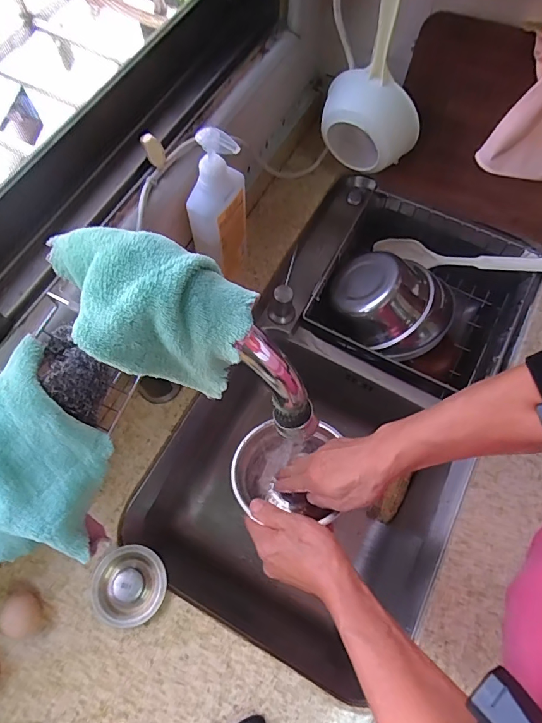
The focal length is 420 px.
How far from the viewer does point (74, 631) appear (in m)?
0.48

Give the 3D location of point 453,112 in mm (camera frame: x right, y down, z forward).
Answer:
(264, -359, 610)

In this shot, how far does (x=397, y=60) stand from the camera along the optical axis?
0.67 m

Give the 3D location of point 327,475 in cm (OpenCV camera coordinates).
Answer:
(6.1, 12.3, 45.6)

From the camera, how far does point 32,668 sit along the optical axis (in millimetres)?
467

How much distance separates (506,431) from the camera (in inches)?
14.40

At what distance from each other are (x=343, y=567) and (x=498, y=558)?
0.803 feet

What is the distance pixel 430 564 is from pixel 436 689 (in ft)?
0.88

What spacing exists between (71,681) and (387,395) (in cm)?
52.7

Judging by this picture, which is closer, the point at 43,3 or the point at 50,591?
the point at 50,591

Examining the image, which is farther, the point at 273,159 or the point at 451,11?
the point at 273,159

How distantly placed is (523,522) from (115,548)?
50.5 centimetres

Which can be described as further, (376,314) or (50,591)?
(376,314)

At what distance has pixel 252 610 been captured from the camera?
55.7cm

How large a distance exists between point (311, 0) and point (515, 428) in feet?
2.01

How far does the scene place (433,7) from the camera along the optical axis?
56.1 centimetres

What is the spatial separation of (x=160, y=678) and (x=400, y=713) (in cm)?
28.6

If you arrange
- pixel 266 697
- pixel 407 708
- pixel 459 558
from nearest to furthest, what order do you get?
1. pixel 407 708
2. pixel 266 697
3. pixel 459 558

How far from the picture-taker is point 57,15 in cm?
78.1

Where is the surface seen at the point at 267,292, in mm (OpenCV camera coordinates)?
(-6, -111, 679)

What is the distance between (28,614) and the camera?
0.47 metres

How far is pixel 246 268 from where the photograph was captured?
0.69 metres

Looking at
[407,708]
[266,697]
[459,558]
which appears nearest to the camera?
[407,708]
